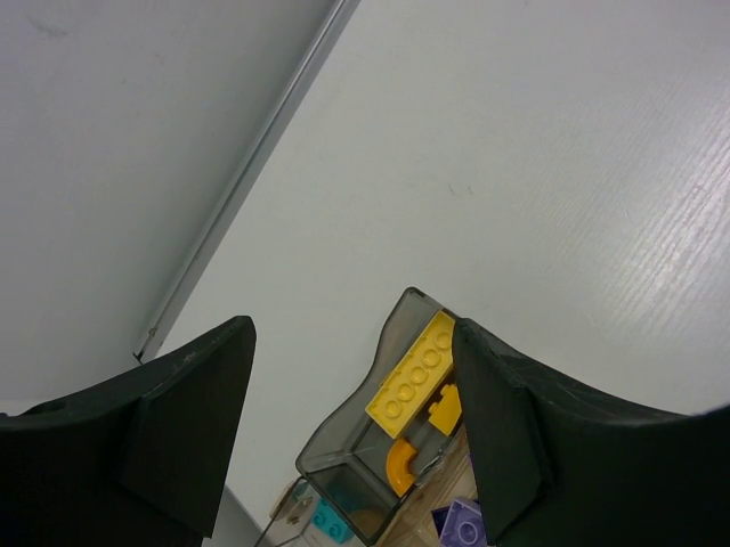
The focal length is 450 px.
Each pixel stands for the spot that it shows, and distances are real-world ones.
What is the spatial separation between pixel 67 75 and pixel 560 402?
47.5 cm

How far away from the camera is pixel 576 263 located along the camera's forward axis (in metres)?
0.33

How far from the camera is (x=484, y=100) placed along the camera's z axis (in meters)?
0.39

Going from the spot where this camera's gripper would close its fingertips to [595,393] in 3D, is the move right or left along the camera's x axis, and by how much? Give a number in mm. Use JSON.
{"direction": "right", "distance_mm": 49}

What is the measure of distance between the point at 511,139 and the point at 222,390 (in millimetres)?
327

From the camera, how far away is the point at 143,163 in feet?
1.54

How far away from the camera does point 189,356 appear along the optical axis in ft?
0.35

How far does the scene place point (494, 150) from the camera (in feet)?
1.22

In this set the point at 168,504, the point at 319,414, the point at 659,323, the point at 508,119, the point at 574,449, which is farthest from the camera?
the point at 319,414

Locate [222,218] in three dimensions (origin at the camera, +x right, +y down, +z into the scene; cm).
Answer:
(-17.5, -7.4, 53.5)

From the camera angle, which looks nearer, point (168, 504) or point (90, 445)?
point (90, 445)

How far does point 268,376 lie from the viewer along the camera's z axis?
0.43 metres

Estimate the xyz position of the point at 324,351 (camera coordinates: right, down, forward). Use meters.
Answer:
(-0.040, 0.066, 0.410)

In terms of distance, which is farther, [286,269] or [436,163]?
[286,269]

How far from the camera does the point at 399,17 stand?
449 millimetres

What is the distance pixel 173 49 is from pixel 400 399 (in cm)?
40.0

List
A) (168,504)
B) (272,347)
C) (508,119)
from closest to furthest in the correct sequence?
(168,504)
(508,119)
(272,347)

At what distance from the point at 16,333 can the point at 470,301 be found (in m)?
0.46

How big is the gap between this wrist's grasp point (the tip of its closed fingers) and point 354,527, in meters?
0.21

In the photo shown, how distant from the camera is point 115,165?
1.480 feet

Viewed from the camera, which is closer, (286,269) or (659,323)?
(659,323)

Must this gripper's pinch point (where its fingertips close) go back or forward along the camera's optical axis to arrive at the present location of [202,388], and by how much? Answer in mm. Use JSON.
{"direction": "back", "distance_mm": 42}

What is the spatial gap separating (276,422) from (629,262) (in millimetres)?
326

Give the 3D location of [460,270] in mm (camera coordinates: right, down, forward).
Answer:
(75, -7, 366)

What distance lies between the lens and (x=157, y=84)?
444 millimetres

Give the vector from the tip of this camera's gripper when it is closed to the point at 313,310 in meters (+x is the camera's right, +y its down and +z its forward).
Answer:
(-0.047, 0.013, 0.277)

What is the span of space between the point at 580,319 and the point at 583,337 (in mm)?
13
